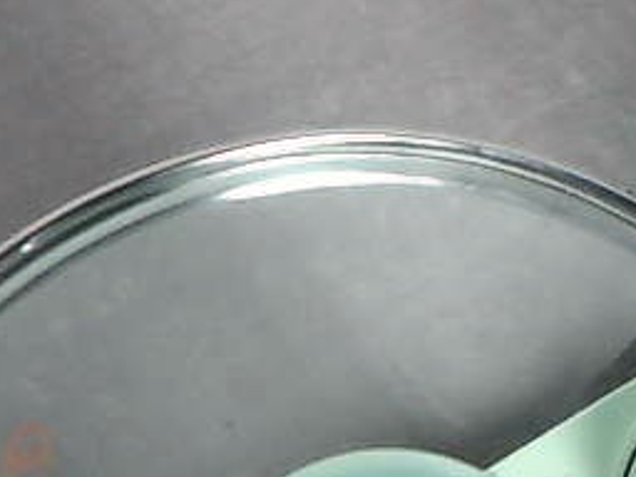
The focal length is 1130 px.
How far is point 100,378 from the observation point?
157mm

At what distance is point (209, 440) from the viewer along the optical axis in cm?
15.6

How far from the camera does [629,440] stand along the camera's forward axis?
42.5cm

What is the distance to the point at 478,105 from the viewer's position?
56.7cm

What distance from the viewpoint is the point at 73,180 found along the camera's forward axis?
546 millimetres

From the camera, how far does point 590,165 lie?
1.803 ft

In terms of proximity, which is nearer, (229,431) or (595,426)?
(229,431)

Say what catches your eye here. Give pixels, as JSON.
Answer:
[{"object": "glass lid", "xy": [90, 411]}]

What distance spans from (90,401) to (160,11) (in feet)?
1.520

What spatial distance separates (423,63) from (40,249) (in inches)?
17.29

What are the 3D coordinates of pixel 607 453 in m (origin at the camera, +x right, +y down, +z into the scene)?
(0.111, 0.082, 0.424)

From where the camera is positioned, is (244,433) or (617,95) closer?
(244,433)

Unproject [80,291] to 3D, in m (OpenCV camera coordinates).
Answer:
(-0.033, 0.007, 0.160)

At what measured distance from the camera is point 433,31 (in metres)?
0.590

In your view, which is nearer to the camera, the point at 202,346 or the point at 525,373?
the point at 202,346

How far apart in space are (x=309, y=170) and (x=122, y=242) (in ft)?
0.097

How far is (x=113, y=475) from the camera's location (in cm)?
15.2

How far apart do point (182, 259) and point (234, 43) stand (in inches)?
17.08
